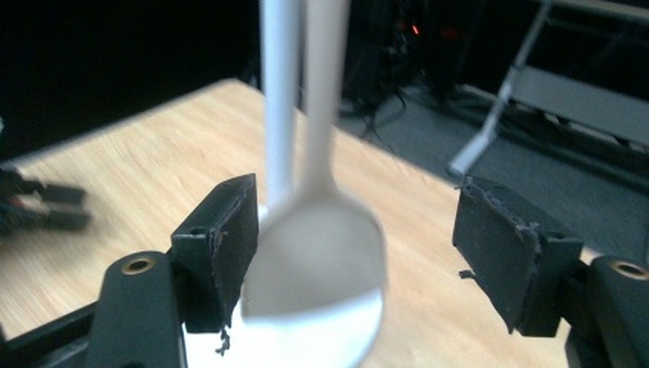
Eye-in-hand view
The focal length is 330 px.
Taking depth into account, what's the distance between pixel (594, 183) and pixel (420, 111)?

About 0.89 meters.

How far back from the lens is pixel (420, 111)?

About 1.89 meters.

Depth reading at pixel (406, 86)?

About 2.10 meters.

